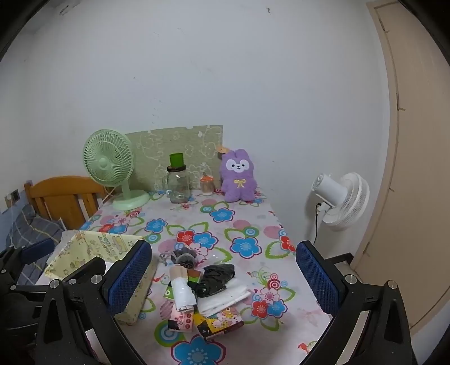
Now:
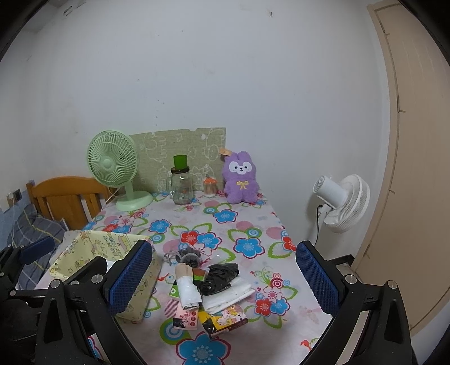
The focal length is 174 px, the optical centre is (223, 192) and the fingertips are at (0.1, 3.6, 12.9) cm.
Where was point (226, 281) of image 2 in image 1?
[221, 283]
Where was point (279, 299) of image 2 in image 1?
[276, 301]
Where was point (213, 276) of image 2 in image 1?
[208, 277]
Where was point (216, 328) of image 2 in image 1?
[212, 331]
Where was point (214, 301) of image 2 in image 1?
[209, 303]
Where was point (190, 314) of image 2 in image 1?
[185, 316]
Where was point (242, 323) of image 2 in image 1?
[237, 326]
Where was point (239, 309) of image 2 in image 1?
[235, 312]
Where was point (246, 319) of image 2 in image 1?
[242, 322]
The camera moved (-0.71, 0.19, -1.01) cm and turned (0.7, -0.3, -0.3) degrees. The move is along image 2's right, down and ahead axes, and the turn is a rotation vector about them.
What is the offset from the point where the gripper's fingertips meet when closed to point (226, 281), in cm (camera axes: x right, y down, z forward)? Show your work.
In image 1: (221, 283)
Lens distortion: too large to triangulate
Depth ≈ 26.6 cm
Right of the camera ≈ 0.5 cm
Down from the camera ≈ 15.1 cm
Offset = (right, down, depth) - fingertips = (0.5, 15.1, 26.6) - (0.1, 3.6, 12.9) = (0.4, 11.5, 13.7) cm
Between the fingers? no
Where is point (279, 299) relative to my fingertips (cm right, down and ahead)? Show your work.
In image 1: (276, 301)
Lens distortion: too large to triangulate
Depth ≈ 27.7 cm
Right of the camera ≈ 10.9 cm
Down from the camera ≈ 20.8 cm
Offset = (right, down, depth) - fingertips = (10.9, 20.8, 27.7) - (0.1, 3.6, 12.9) = (10.8, 17.2, 14.8) cm
Between the fingers? no
